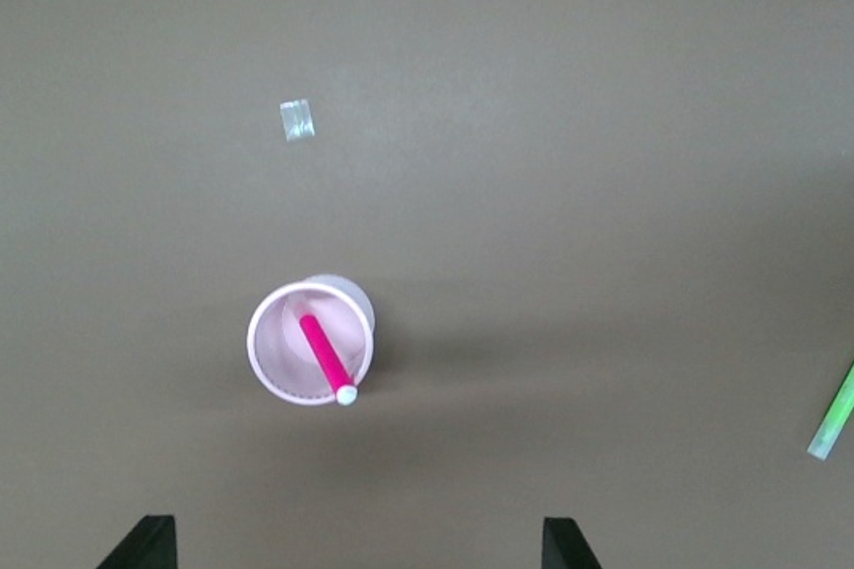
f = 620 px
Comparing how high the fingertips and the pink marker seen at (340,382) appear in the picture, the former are lower.
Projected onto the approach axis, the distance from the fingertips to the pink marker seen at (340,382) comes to 27.5 centimeters.
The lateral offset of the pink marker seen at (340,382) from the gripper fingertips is 3.3 centimeters left.
